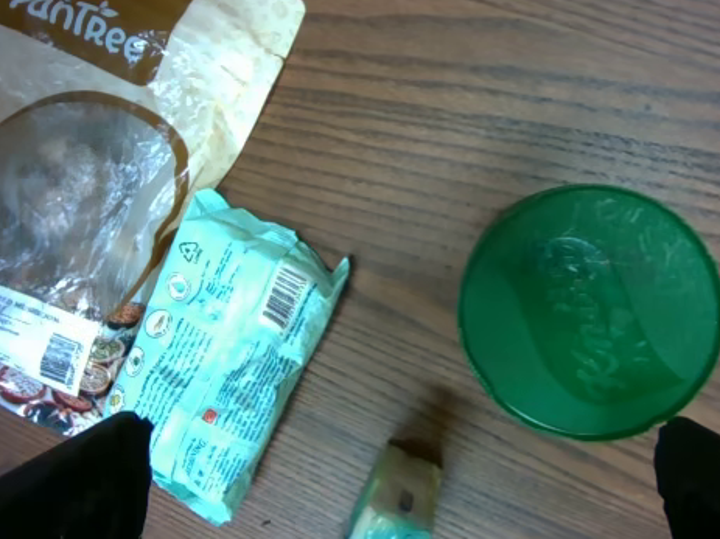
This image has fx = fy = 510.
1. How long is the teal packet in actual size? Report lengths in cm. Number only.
12.4
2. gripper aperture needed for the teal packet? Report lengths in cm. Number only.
7.3
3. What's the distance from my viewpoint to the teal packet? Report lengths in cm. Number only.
21.4
